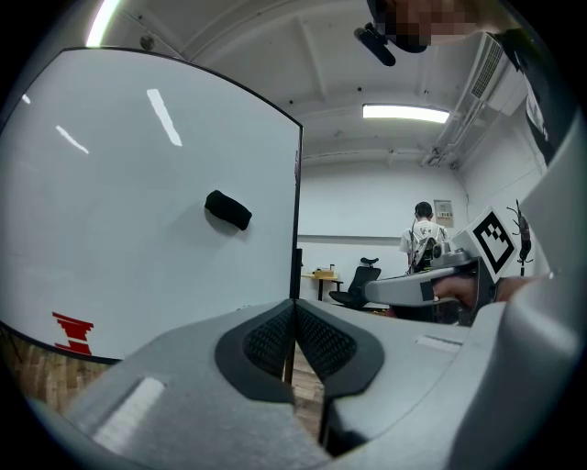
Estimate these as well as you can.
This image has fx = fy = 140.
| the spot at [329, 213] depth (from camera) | 281 centimeters |
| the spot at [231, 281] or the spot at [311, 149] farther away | the spot at [311, 149] |
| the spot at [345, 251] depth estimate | 264 centimeters |
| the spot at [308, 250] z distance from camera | 287 centimeters |
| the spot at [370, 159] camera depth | 255 centimeters |
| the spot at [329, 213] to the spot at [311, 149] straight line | 147 centimeters |
